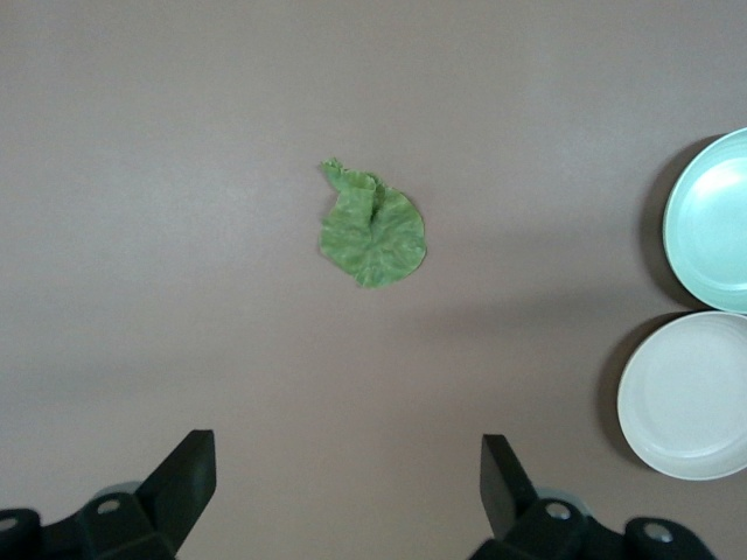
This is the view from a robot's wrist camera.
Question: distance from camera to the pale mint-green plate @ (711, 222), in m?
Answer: 0.489 m

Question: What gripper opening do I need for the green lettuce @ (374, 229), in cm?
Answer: 11.1 cm

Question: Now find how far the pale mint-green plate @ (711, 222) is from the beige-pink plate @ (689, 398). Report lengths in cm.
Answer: 20.2 cm

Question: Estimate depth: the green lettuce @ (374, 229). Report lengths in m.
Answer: 0.487 m

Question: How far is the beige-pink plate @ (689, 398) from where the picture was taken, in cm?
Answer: 51.8 cm

